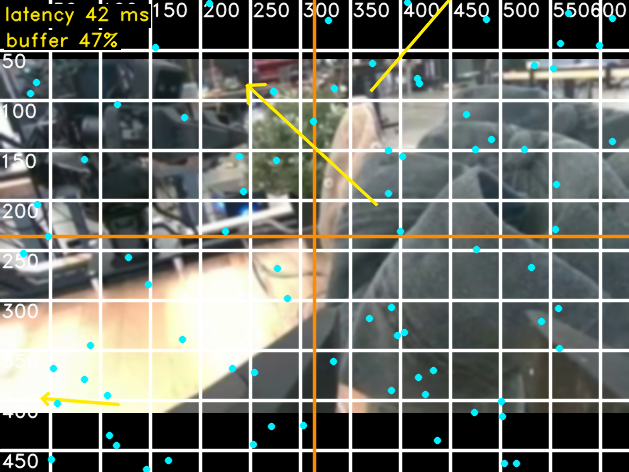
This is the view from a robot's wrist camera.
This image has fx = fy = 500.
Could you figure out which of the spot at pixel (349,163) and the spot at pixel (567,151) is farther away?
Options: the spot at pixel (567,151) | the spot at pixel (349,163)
the spot at pixel (349,163)
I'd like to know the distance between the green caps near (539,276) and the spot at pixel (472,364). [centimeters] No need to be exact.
4 centimeters
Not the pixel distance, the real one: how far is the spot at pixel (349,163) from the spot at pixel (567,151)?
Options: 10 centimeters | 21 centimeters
21 centimeters
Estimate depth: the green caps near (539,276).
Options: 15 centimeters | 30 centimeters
15 centimeters
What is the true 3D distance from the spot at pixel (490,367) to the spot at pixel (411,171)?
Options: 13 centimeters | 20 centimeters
13 centimeters
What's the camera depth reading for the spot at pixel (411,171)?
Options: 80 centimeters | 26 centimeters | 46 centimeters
26 centimeters
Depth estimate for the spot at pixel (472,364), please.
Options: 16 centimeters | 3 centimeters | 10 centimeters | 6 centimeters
16 centimeters
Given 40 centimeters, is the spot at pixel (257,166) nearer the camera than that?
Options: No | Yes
No
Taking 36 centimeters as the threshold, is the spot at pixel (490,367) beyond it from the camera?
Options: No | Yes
No
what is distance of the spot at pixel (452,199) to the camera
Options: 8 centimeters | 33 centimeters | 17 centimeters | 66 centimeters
17 centimeters
